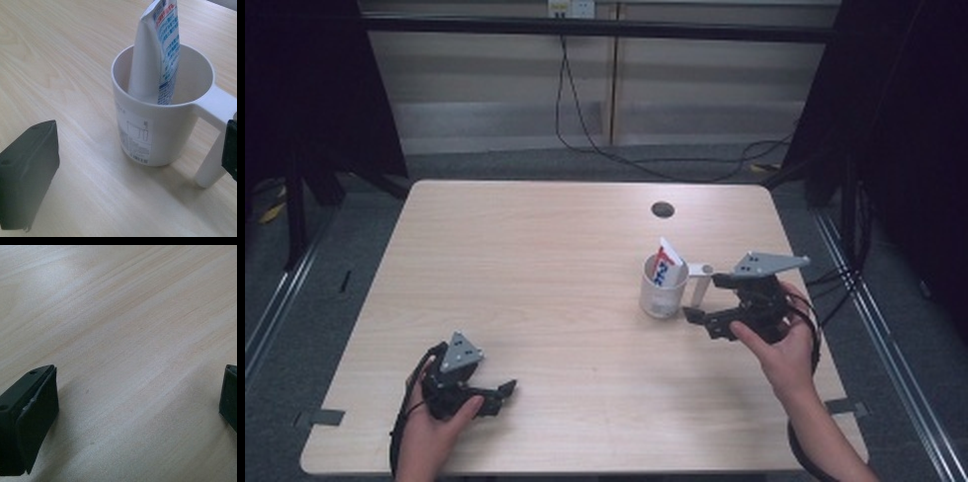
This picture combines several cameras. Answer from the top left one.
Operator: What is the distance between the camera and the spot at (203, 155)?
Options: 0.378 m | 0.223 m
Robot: 0.223 m
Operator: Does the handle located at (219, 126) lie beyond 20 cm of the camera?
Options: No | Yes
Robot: No
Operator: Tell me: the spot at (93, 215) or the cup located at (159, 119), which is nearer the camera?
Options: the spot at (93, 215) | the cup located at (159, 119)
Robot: the cup located at (159, 119)
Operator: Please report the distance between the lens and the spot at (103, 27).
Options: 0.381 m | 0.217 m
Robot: 0.381 m
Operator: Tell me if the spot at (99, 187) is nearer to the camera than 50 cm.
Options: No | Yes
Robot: Yes
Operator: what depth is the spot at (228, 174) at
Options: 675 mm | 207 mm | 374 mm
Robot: 207 mm
